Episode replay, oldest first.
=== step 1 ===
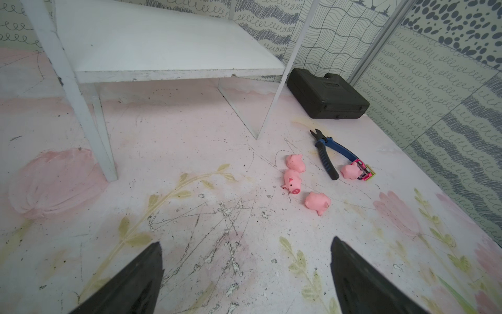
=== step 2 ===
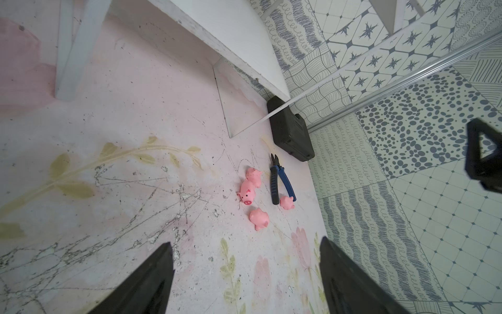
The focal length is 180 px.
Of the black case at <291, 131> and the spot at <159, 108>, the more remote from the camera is the black case at <291, 131>.
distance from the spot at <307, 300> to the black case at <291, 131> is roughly 17.3 inches
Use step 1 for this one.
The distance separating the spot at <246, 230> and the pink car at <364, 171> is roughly 12.7 inches.
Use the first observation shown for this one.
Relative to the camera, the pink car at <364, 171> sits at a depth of 16.5 inches.
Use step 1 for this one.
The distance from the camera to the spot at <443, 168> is 22.3 inches.
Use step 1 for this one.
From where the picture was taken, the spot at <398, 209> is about 16.0 inches away.
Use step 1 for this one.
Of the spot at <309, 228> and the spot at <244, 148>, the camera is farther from the spot at <244, 148>.
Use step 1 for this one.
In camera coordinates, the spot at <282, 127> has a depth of 18.8 inches.
